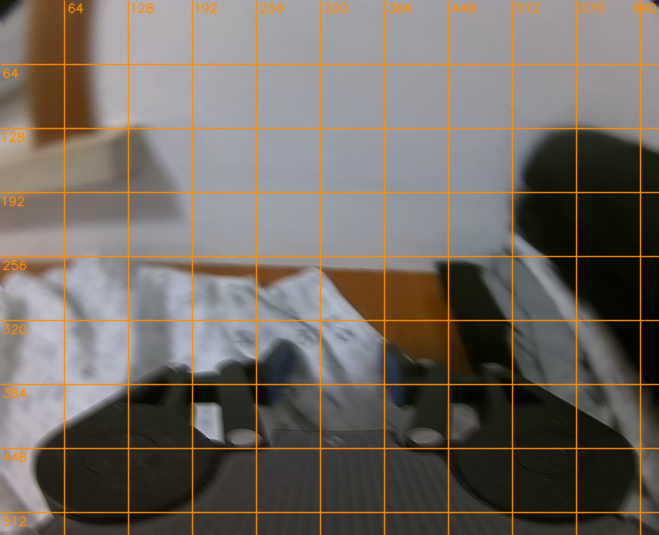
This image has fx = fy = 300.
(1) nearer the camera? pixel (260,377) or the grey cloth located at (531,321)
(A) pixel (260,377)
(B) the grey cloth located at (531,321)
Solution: A
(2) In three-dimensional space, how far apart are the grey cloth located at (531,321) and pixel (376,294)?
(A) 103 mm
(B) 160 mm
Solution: A
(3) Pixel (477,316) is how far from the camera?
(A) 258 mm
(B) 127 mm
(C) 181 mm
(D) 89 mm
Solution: C
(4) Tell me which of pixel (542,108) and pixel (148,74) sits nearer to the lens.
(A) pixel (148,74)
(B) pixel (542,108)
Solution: A
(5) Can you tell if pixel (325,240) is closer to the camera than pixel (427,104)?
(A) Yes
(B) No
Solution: B
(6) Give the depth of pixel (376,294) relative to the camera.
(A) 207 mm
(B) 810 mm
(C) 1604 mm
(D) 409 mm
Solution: A
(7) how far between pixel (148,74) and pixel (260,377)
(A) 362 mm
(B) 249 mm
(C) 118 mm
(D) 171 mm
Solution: D
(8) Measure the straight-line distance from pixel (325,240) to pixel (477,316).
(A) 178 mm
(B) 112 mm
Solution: B
